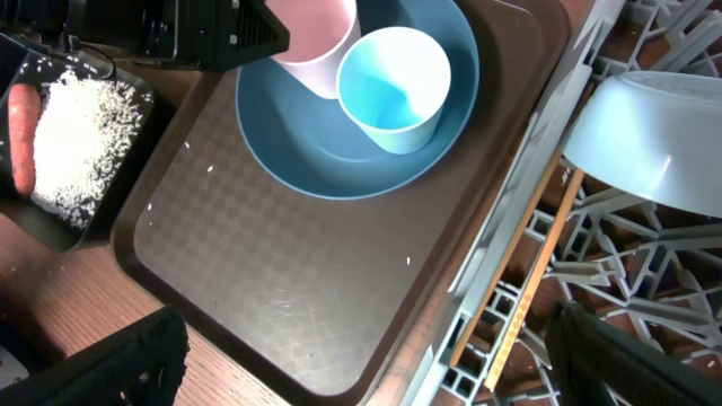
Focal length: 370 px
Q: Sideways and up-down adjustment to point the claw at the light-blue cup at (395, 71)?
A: 2.8cm right / 4.5cm up
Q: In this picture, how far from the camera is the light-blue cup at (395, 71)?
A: 28.7cm
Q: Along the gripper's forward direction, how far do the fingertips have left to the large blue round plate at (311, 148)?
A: 25.8cm
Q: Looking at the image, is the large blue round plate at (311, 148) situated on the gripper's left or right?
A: left
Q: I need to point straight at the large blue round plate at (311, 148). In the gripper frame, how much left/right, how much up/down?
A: 4.4cm left / 2.6cm down
